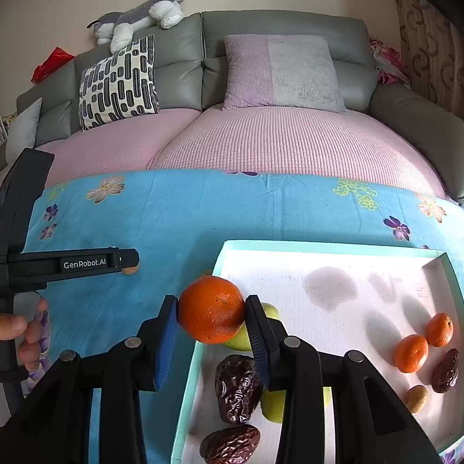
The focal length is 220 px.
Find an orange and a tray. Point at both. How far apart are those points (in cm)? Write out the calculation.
Orange: at (210, 309), depth ≈ 11.1 cm
Tray: at (335, 247), depth ≈ 19.7 cm
Difference across the image ≈ 13.1 cm
Depth difference = 19.7 - 11.1 = 8.6 cm
Total distance = √(difference across the image² + depth difference²) = √(13.1² + 8.6²) = 15.7 cm
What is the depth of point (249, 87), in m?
0.55
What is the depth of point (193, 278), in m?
0.23
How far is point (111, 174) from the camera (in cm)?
41.6
